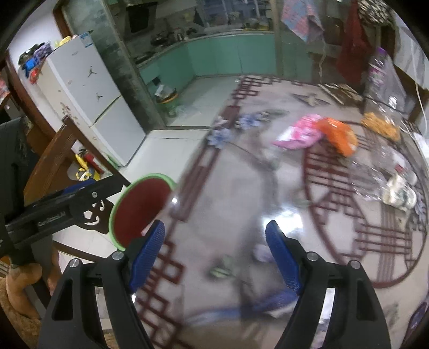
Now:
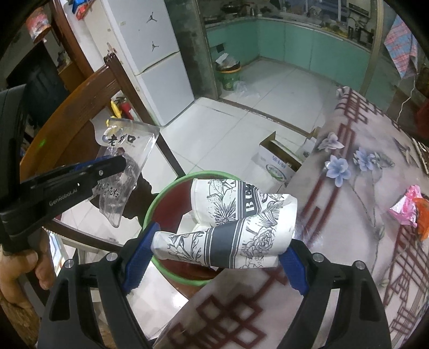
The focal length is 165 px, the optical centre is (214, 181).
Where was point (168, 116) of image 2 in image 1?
[126, 155]
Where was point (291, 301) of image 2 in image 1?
[194, 234]
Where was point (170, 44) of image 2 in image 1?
[112, 91]
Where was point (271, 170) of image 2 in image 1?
hidden
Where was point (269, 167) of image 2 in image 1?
hidden
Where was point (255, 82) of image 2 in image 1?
[195, 102]
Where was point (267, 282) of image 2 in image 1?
[172, 224]
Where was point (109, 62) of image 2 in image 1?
[66, 122]
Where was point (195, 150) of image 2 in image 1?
hidden
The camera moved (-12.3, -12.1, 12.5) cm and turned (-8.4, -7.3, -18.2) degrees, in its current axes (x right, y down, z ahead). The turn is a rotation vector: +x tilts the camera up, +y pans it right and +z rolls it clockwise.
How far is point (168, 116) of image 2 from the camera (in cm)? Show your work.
In image 1: (126, 155)
Lens distortion: too large to triangulate
Depth ≈ 146.1 cm
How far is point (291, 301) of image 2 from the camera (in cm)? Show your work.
In image 1: (194, 234)
Lens distortion: too large to triangulate
Depth ≈ 16.0 cm
